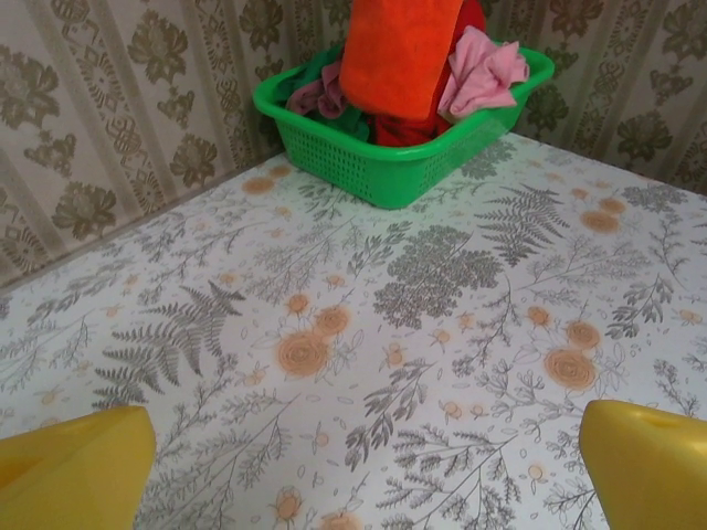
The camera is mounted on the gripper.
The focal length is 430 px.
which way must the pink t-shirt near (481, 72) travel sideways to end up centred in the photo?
left
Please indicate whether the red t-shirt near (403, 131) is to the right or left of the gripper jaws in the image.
right
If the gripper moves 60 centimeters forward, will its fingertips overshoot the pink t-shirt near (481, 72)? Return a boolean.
true
